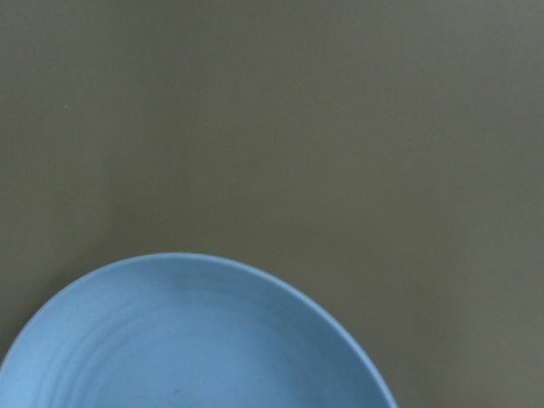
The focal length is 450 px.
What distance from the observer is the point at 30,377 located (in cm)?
24.6

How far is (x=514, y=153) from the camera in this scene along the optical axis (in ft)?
0.705

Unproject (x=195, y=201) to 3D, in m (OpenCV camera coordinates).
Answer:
(-0.042, -0.001, 0.250)

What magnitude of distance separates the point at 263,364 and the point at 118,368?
0.276 ft

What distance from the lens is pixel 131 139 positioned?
0.259m

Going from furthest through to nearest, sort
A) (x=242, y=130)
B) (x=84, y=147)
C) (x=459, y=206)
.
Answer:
(x=84, y=147), (x=242, y=130), (x=459, y=206)

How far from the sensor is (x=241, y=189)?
0.802 feet

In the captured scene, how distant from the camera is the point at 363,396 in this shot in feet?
0.723

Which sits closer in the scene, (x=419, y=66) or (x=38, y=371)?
(x=419, y=66)

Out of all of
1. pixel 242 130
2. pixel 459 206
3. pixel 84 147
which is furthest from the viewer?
pixel 84 147

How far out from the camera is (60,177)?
0.269 metres

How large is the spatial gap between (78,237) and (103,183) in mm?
35

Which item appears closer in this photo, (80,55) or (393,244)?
(393,244)

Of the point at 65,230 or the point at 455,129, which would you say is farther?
the point at 65,230

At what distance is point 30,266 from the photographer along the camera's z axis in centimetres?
27.2

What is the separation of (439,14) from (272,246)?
143 millimetres

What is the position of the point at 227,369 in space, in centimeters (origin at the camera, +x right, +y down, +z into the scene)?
(-2.3, 8.8, 23.9)

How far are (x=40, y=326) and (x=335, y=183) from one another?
6.84 inches

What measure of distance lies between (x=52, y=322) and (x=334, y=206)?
162 millimetres

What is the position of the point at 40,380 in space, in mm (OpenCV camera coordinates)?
(-127, 97, 248)

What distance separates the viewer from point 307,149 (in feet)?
0.778

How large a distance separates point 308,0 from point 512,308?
18.4 cm

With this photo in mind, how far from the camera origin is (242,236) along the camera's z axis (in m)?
0.244
